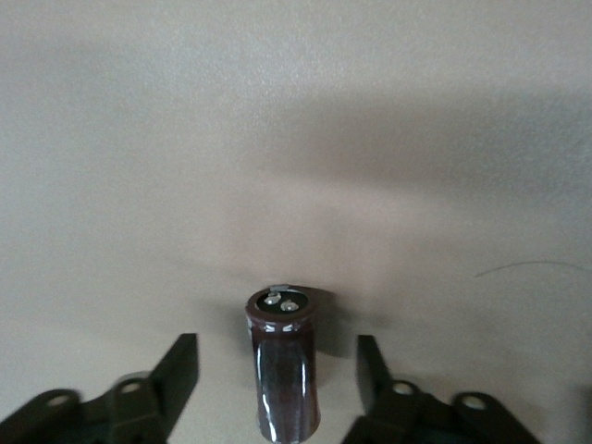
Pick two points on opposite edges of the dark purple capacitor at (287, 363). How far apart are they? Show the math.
Actual size ≈ 2.4 cm
Opposite edges: (254, 364), (314, 363)
Apparent size = √((314 - 254)² + (364 - 363)²) = 60 px
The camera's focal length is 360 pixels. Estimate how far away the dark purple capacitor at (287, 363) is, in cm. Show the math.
Distance = focal length × actual size / apparent size = 360 × 2.4 / 60 = 14.4 cm
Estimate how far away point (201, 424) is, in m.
0.198
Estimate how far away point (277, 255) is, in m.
0.158
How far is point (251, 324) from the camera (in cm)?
14.1
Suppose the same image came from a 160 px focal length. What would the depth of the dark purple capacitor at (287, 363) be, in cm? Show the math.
Distance = focal length × actual size / apparent size = 160 × 2.4 / 60 = 6.4 cm
